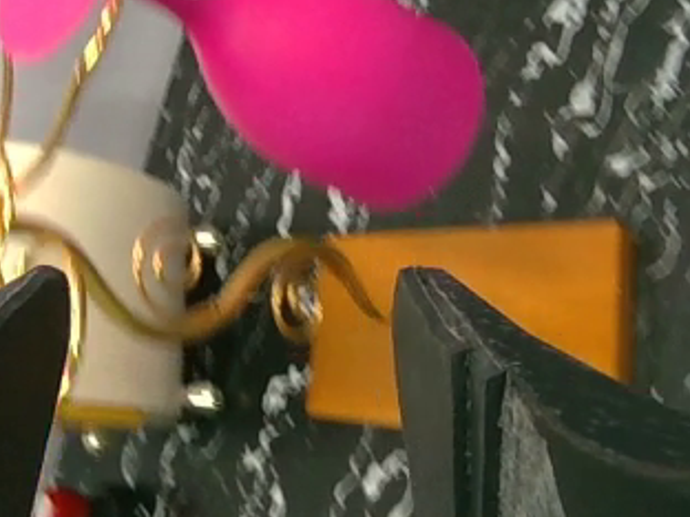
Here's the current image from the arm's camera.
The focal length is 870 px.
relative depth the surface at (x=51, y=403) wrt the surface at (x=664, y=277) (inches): -13.2
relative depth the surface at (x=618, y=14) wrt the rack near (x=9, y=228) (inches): 7.7
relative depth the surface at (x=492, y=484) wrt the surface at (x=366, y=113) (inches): -8.9
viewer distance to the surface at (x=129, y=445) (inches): 29.3
